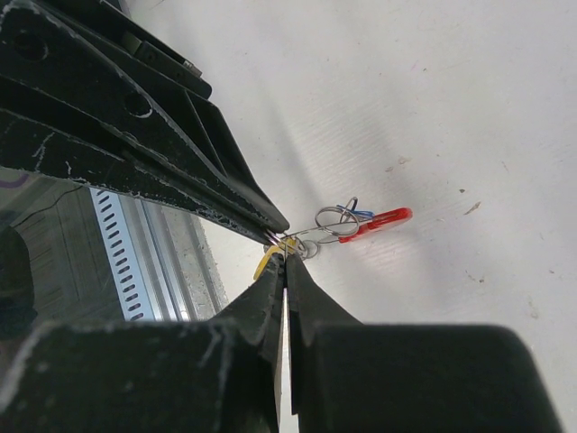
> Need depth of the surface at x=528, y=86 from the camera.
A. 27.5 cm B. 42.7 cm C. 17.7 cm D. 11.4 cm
A. 27.5 cm
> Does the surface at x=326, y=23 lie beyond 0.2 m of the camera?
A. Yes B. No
A. Yes
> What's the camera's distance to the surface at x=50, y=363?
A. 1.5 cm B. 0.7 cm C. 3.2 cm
C. 3.2 cm
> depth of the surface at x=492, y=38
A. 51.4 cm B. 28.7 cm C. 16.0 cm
B. 28.7 cm
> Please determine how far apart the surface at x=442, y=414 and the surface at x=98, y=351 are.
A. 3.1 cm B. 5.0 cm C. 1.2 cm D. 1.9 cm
A. 3.1 cm
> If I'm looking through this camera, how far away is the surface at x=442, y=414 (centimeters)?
2.9 cm
